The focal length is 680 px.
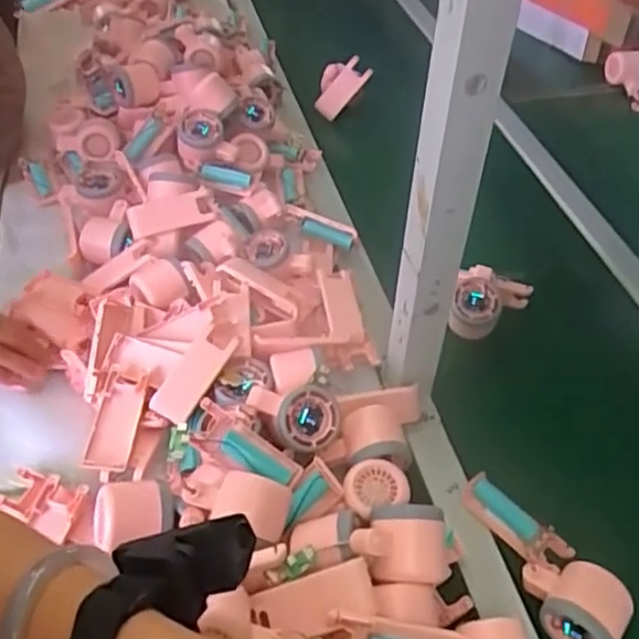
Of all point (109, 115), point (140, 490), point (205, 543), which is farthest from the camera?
point (109, 115)

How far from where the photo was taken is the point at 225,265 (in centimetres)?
75.1

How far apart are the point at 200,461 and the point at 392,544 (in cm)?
18.8

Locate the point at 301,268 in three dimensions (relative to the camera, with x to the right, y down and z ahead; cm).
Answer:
(-2.0, -5.9, 77.6)

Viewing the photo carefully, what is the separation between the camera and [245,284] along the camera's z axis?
737 millimetres

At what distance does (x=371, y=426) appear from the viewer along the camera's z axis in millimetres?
654

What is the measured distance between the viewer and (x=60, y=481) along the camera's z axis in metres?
0.63

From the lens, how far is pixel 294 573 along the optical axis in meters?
0.52

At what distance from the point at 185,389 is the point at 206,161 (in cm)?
32.9

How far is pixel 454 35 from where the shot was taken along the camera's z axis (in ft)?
1.52

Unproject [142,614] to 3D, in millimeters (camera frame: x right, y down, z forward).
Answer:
(-75, 123, 304)

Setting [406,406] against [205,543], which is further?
[406,406]

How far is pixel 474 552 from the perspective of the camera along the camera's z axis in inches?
24.34

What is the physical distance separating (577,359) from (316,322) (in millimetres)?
316

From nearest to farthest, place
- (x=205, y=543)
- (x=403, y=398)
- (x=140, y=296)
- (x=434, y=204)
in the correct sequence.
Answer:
(x=205, y=543)
(x=434, y=204)
(x=403, y=398)
(x=140, y=296)

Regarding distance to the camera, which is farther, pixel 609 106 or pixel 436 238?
pixel 609 106

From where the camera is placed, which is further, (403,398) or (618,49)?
(618,49)

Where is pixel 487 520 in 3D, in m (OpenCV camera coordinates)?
(0.151, 0.179, 0.628)

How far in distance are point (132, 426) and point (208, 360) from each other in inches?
3.57

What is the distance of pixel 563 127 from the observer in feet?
3.87

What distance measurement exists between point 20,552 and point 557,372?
626 mm

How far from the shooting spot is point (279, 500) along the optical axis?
1.857ft

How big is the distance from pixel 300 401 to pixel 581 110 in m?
0.86
